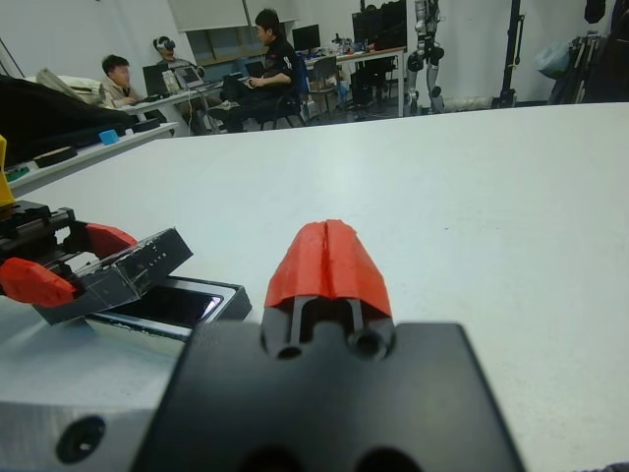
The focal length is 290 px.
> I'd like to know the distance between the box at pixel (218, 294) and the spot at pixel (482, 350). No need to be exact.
around 161 mm
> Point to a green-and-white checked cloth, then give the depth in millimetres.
I can't spot any green-and-white checked cloth.
